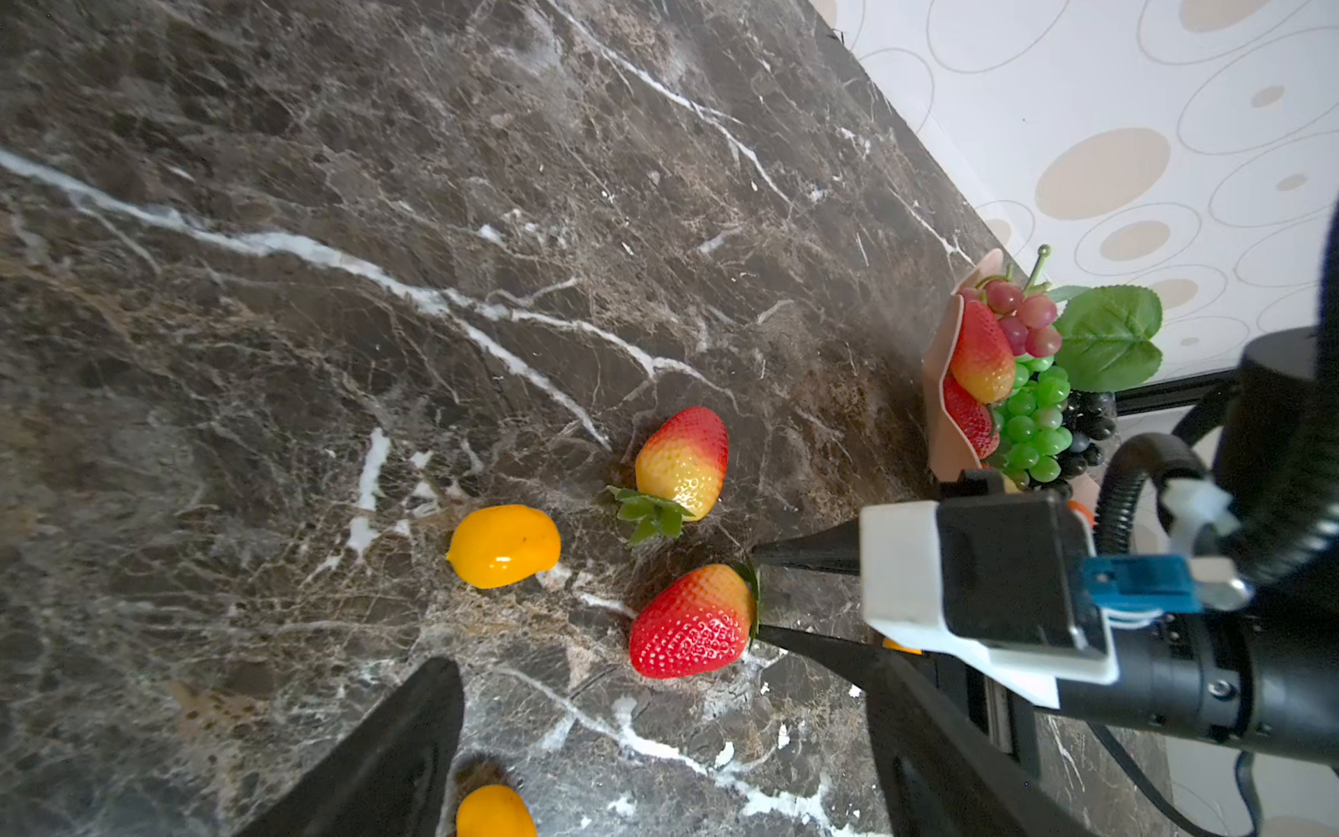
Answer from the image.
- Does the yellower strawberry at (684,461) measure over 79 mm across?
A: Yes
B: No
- B
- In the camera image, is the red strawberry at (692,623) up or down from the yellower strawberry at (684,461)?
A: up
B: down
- B
